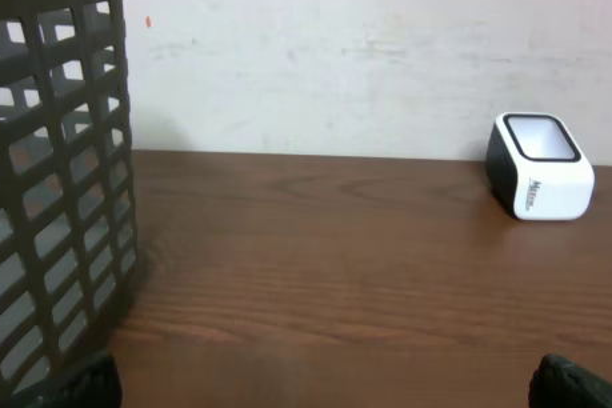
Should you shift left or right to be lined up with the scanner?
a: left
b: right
b: right
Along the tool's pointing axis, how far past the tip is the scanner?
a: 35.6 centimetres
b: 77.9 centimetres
a: 35.6 centimetres
